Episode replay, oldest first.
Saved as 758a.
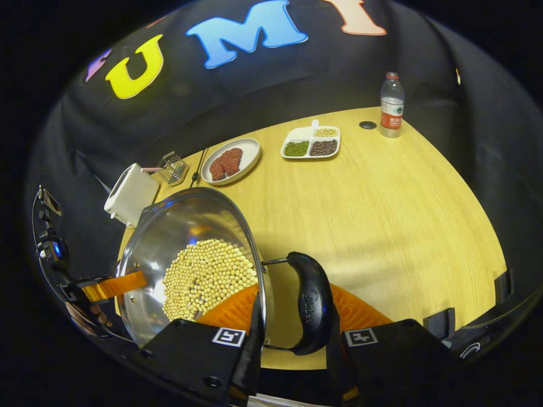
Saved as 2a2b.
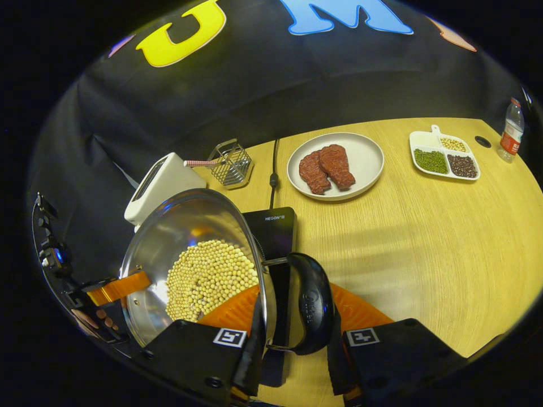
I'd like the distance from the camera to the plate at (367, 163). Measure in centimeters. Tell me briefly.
Close to 33.1 centimeters.
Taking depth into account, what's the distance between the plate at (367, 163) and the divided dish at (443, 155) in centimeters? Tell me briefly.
It's about 18.4 centimeters.
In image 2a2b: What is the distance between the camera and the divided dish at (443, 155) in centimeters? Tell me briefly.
About 23.7 centimeters from the camera.
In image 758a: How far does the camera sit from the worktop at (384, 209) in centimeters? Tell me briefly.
It's roughly 29.1 centimeters from the lens.
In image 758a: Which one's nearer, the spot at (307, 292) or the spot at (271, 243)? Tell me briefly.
The spot at (307, 292) is nearer the lens.
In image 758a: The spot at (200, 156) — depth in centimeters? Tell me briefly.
The depth is 70.0 centimeters.
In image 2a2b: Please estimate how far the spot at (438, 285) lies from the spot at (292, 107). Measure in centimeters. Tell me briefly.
I get 57.1 centimeters.
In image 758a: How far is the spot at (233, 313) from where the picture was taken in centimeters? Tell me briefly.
It's about 9.1 centimeters away.
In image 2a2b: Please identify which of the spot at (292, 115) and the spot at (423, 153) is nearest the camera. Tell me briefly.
It looks like the spot at (423, 153) is nearer.
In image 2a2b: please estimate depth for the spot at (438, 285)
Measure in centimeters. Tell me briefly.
Around 14.6 centimeters.
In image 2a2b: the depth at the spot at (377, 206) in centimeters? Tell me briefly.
Roughly 27.6 centimeters.
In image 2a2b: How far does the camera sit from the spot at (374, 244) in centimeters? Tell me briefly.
The spot at (374, 244) sits about 24.0 centimeters away.
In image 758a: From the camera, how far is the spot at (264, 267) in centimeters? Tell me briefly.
Approximately 12.1 centimeters.
